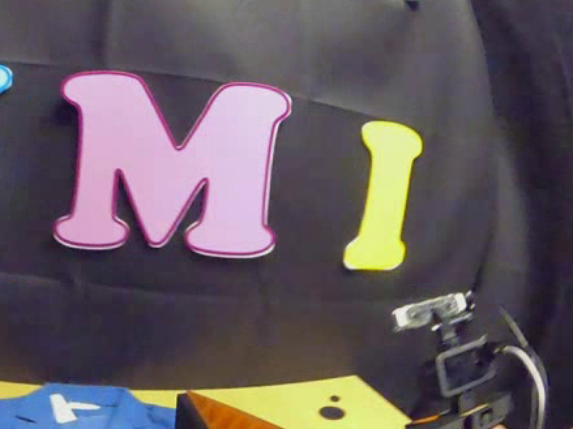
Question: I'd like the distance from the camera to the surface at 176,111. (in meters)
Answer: about 0.575 meters

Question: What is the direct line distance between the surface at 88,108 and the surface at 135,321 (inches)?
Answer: about 15.4 inches

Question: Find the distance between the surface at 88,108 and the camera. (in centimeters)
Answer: about 51.5 centimeters

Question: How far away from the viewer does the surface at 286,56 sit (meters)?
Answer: about 0.643 meters

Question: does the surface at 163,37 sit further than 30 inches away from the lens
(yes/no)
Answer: no

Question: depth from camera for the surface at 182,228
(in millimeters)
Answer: about 623 millimeters

